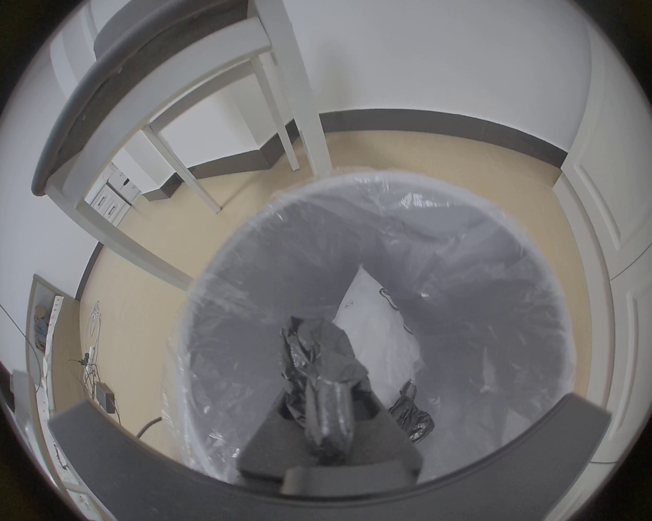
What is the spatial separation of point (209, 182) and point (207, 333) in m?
0.94

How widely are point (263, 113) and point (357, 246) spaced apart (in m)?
0.70

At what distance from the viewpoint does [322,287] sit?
0.17m

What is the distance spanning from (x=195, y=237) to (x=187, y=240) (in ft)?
0.14

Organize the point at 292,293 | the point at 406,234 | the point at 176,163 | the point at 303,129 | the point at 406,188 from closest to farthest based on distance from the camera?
the point at 406,188
the point at 406,234
the point at 292,293
the point at 303,129
the point at 176,163

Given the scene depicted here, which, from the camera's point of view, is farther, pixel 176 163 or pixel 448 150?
pixel 448 150

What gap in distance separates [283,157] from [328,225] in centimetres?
68.5

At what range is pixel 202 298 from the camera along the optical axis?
3.91 inches

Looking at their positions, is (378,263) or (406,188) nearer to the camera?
(406,188)

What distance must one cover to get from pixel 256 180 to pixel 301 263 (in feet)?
1.99

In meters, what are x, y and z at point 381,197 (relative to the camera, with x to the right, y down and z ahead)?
(0.039, -0.045, 0.117)

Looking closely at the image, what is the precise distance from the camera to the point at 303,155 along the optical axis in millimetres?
625

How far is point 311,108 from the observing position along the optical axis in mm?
158

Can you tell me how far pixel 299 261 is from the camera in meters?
0.15

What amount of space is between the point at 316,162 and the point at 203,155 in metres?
0.81

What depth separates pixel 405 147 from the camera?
1.685 ft

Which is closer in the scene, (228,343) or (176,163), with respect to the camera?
(228,343)

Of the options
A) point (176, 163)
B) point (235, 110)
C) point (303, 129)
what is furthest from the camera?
point (235, 110)

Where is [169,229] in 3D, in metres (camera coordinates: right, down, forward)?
(-0.732, -0.149, 0.649)

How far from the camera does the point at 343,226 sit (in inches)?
5.34

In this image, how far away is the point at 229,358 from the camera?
10.4cm

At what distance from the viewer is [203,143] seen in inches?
23.28

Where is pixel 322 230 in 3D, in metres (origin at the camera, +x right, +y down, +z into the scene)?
(-0.002, -0.024, 0.136)
